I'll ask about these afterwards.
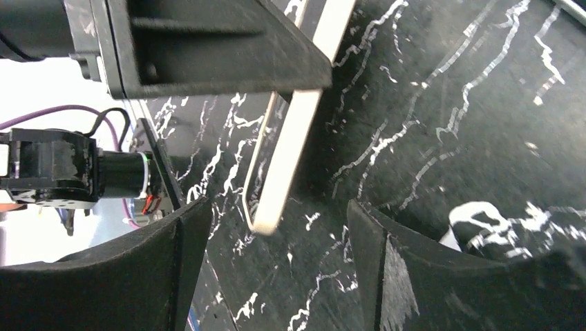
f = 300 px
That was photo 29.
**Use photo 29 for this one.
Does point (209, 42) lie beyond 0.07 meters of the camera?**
Yes

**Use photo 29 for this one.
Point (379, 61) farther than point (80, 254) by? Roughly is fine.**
~0.09 meters

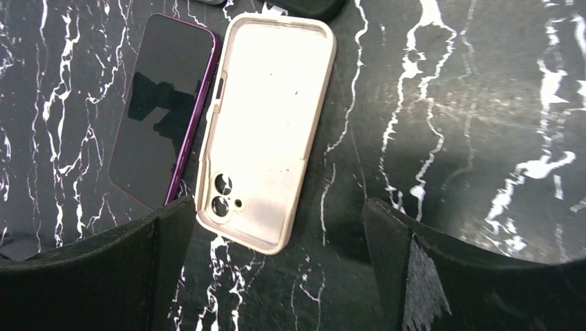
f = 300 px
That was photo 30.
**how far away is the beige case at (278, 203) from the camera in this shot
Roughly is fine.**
~0.20 meters

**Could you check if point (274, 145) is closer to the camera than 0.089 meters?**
No

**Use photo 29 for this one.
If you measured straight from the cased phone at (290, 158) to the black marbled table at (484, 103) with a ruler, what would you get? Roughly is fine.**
~0.09 meters

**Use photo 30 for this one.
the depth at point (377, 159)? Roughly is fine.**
~0.18 meters

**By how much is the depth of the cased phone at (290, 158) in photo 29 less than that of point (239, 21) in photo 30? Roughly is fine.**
0.07 meters

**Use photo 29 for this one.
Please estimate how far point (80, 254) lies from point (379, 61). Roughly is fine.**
~0.16 meters

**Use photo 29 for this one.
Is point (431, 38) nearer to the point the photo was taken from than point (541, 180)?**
No

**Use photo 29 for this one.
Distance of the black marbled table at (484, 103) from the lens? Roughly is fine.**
~0.13 meters

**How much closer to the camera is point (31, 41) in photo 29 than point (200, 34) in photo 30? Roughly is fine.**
0.09 meters

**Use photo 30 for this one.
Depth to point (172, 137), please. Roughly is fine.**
~0.23 meters

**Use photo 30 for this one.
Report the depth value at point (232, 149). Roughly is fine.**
~0.22 meters

